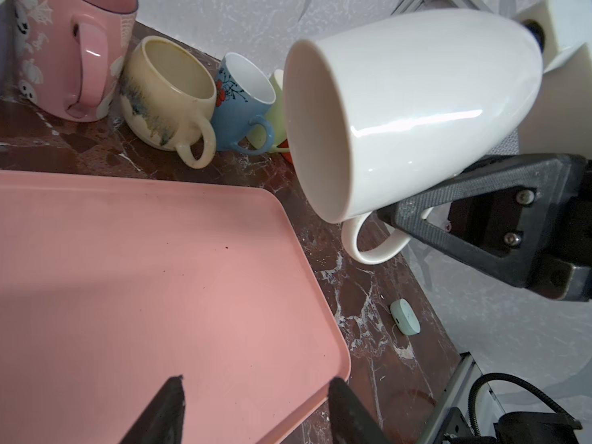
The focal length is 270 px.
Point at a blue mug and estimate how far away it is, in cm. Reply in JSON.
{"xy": [246, 96], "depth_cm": 33.2}
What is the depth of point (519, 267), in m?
0.15
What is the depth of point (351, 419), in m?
0.07
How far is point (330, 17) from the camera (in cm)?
62.7
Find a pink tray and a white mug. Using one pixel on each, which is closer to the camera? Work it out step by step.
Pink tray: at (125, 283), depth ≈ 23.9 cm
White mug: at (407, 92), depth ≈ 10.3 cm
Comparison: 10.3 < 23.9
Answer: white mug
